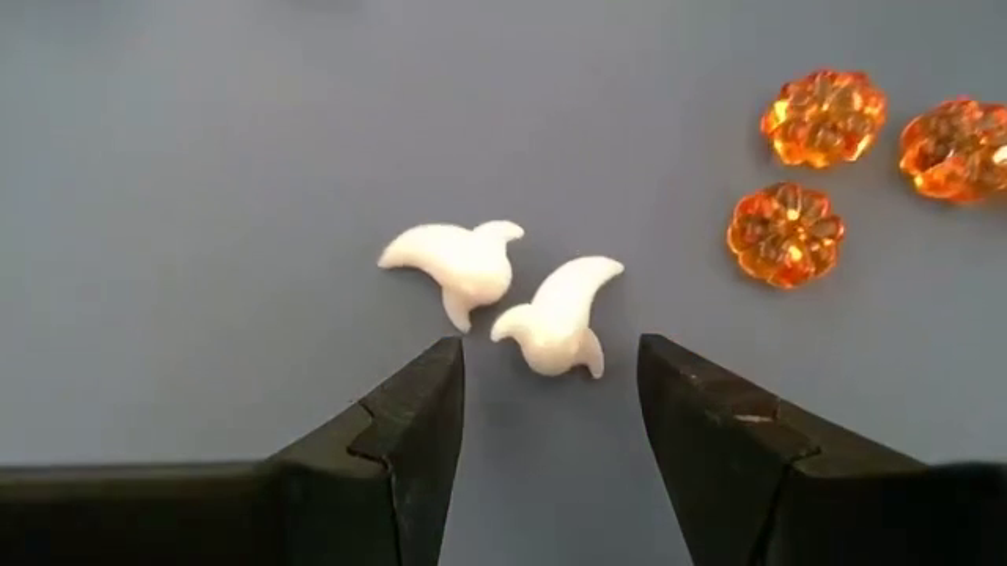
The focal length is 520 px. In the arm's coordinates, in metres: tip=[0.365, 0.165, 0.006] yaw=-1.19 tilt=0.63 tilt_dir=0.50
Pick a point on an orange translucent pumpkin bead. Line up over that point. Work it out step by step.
Orange translucent pumpkin bead: pixel (823, 120)
Spot straight below the gripper: (550, 372)
Gap right in the picture ≈ 0.063 m
Gap up in the picture ≈ 0.055 m
Picture right, in the arm's axes = (cos(yaw), sin(yaw)) = (cos(-1.19), sin(-1.19)) = (0.372, -0.928)
Picture up, in the arm's axes = (-sin(yaw), cos(yaw)) = (0.928, 0.372)
Move = gap right × picture right + gap up × picture up = 0.063 × (0.372, -0.928) + 0.055 × (0.928, 0.372) = (0.074, -0.038) m
Goal = tip + move = (0.365, 0.165) + (0.074, -0.038) = (0.439, 0.127) m
Distance to move = √(0.074² + (-0.038)²) = 0.083 m
Lined up before the move (within 0.02 m)? 0.083 ≥ 0.02, so no
